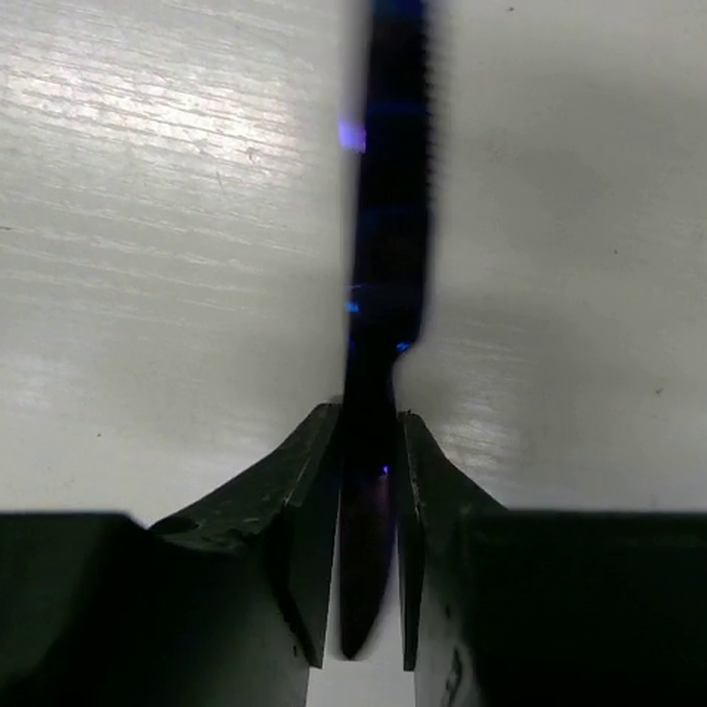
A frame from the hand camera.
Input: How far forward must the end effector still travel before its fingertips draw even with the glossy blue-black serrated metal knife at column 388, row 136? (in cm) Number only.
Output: 3.6
